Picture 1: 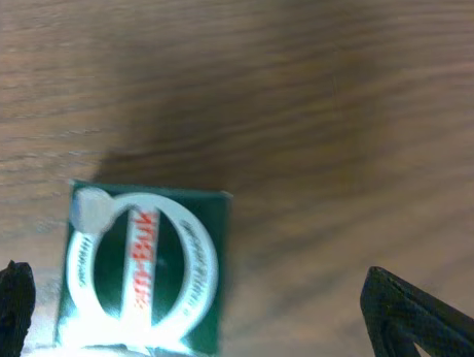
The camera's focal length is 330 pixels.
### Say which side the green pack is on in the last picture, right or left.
Left.

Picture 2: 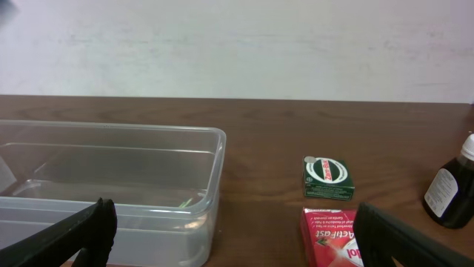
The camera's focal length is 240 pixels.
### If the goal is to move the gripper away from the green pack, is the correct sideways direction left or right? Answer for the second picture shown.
Left.

